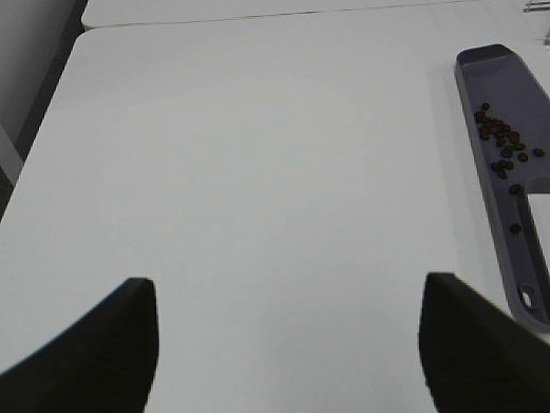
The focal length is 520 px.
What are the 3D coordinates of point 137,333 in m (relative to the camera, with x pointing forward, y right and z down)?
(0.107, -0.027, 0.025)

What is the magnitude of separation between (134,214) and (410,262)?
9.57 inches

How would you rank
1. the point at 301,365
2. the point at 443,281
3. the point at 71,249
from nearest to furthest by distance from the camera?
1. the point at 443,281
2. the point at 301,365
3. the point at 71,249

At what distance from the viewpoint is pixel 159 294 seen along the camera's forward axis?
41.9cm

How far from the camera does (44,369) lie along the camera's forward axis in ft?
0.270

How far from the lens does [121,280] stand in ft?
1.410

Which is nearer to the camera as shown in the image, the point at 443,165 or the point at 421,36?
the point at 443,165

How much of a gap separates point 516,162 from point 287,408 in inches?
12.06

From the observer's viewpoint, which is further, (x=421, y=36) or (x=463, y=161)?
(x=421, y=36)

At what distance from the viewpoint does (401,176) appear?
1.566ft

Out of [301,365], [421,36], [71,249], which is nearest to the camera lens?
[301,365]

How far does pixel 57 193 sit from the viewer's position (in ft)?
1.627

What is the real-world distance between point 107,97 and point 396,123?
319 mm

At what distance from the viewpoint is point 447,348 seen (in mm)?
106

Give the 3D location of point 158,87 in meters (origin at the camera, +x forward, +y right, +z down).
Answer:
(0.590, -0.132, -0.136)

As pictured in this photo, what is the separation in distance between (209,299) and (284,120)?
214 mm

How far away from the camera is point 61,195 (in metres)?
0.495

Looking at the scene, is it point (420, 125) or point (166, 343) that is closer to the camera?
point (166, 343)

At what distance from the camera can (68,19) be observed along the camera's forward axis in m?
0.756

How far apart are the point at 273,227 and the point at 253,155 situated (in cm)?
9.1

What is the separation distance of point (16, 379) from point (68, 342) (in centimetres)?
1.1

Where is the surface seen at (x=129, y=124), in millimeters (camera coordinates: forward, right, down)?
(552, -154, -87)

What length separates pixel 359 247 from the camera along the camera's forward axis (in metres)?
0.432
